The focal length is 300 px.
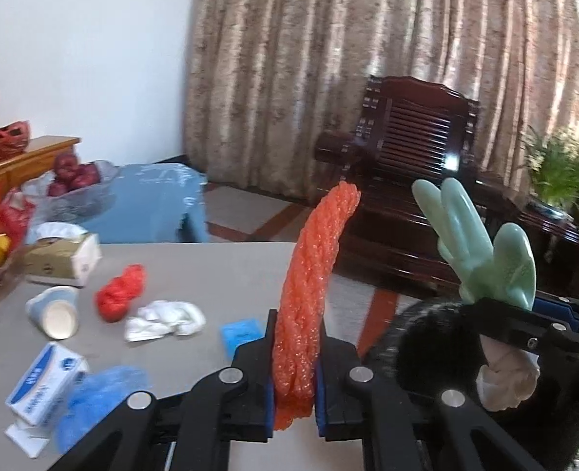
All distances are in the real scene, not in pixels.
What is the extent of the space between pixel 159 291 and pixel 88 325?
0.12m

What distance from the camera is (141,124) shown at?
2.00m

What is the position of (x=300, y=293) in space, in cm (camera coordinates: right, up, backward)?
(0.4, -2.0, -10.3)

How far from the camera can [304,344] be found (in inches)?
3.48

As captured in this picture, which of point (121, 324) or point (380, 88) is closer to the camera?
point (121, 324)

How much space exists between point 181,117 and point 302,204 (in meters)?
1.36

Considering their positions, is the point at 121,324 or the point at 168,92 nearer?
the point at 121,324

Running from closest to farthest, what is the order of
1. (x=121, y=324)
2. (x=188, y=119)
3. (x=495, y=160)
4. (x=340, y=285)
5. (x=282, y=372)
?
(x=282, y=372), (x=121, y=324), (x=340, y=285), (x=495, y=160), (x=188, y=119)

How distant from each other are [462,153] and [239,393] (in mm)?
1776

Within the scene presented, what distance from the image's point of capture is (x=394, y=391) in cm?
6.9

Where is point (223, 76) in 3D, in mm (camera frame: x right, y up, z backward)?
(-501, 1197, -1994)

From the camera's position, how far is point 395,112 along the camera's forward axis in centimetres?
159.3

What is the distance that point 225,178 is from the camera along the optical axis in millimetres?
2351

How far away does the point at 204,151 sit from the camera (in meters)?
2.40

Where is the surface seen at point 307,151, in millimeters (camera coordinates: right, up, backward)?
(123, 589, -2040)

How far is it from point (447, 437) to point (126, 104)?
2352 millimetres

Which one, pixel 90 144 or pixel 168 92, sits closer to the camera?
pixel 90 144

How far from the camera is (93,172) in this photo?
608mm

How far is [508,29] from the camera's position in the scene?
1.16 metres

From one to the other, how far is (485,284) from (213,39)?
256.8 centimetres

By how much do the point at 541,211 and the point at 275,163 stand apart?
5.814ft

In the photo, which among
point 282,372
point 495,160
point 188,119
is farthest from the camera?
point 188,119

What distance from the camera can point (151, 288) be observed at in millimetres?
407
